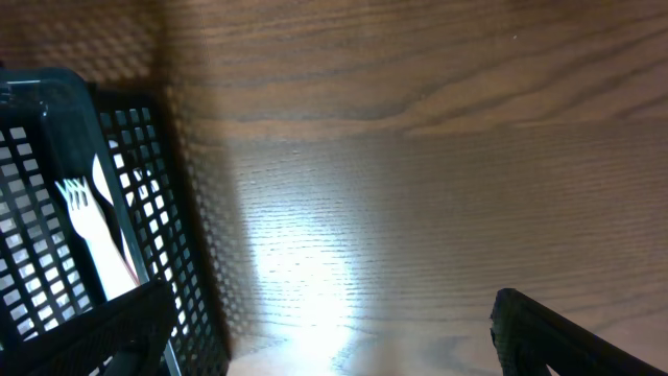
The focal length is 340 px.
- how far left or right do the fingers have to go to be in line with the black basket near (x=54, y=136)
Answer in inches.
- Roughly 8.7 inches left.
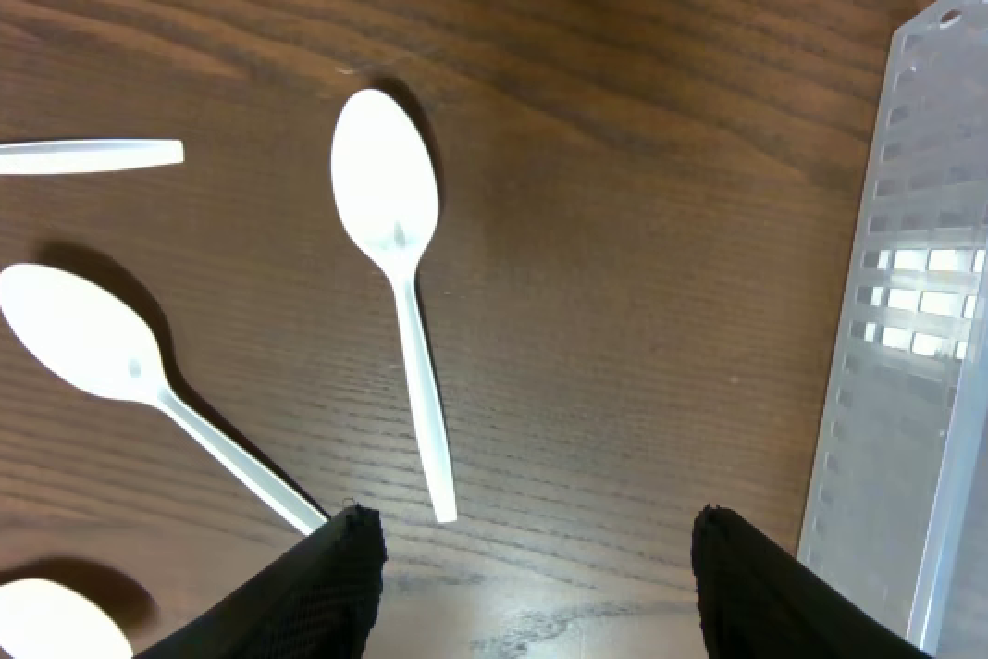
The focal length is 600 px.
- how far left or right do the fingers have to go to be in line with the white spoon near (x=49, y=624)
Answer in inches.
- Roughly 7.7 inches left.
